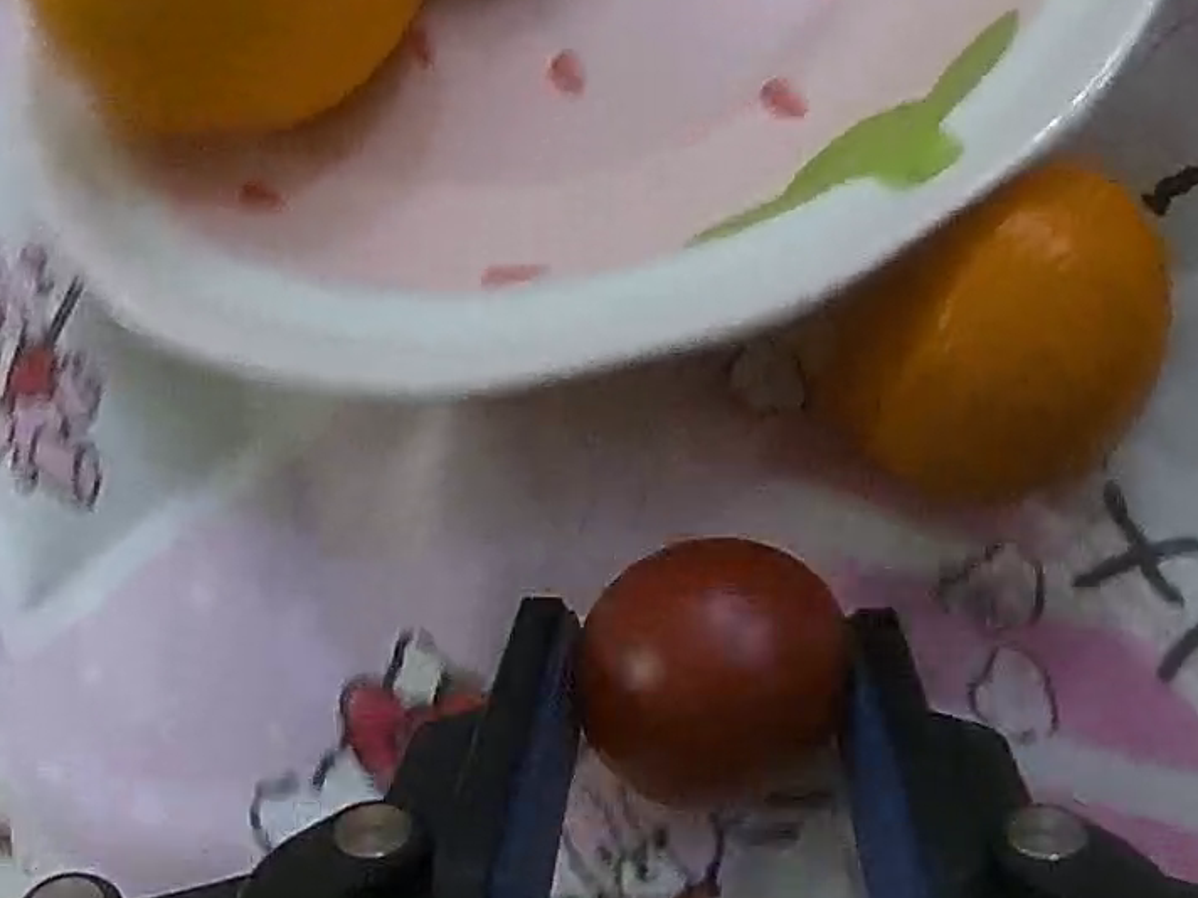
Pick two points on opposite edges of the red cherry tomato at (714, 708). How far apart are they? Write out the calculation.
Actual size: about 2.9 cm
Opposite edges: (714, 538), (714, 802)
Size in the image = 802 - 538 = 264 px
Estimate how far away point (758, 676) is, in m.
0.103
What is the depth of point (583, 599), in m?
0.133
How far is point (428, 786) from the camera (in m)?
0.085
